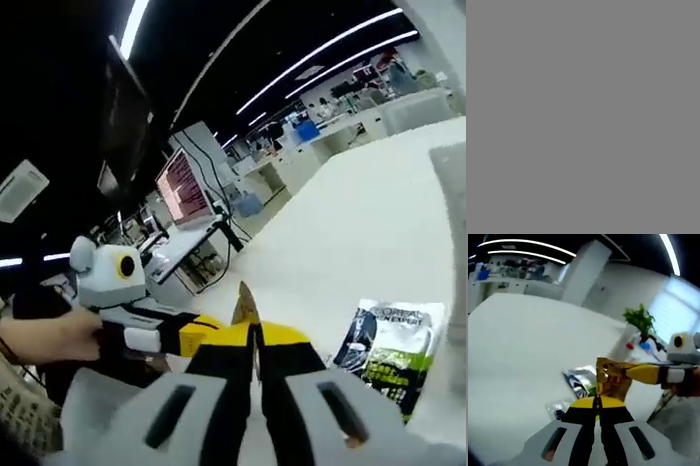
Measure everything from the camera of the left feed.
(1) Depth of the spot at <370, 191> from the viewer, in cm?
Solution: roughly 43.3 centimetres
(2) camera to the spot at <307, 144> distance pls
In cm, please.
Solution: roughly 229.0 centimetres
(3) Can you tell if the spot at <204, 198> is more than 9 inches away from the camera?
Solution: yes
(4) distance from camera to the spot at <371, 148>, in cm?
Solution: roughly 70.3 centimetres
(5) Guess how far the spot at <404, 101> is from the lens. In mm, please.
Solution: roughly 595 millimetres
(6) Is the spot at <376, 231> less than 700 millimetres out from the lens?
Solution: yes
